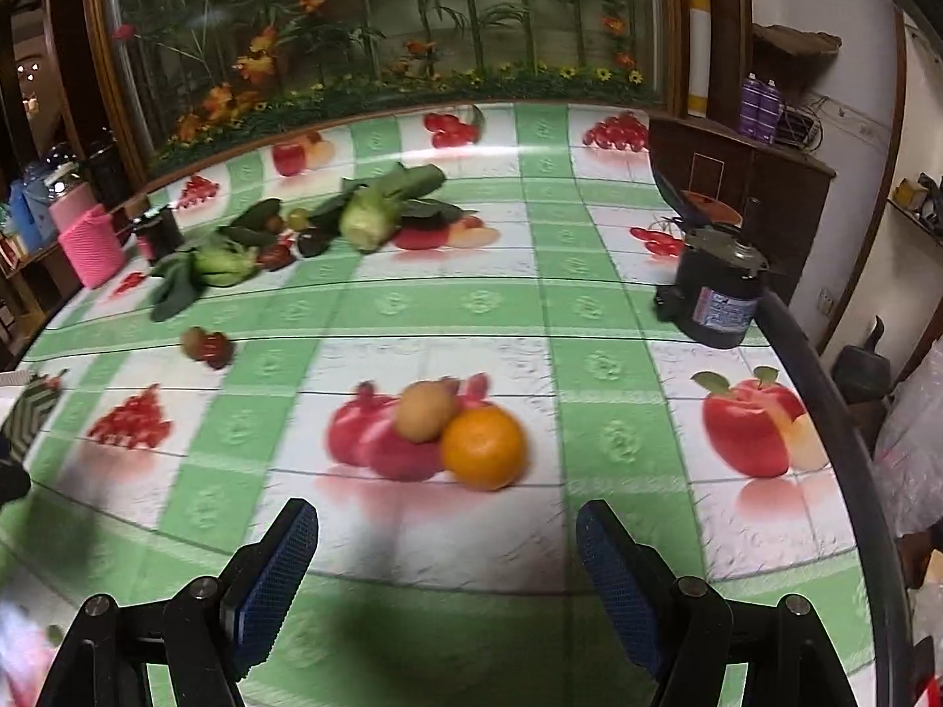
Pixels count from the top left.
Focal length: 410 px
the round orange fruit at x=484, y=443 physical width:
33 millimetres
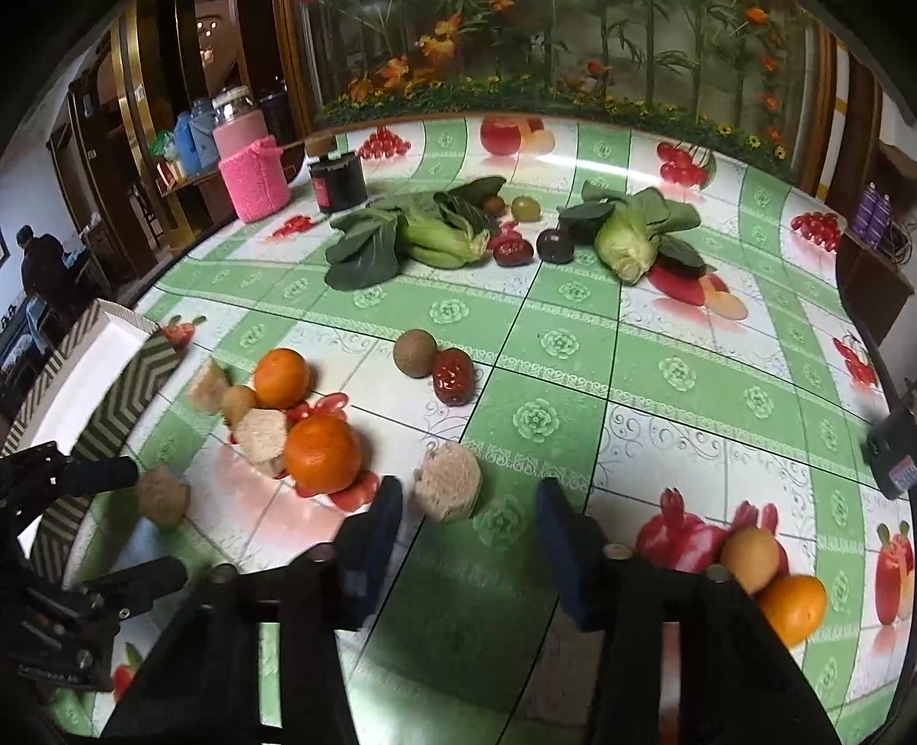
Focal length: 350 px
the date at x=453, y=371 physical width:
18 millimetres
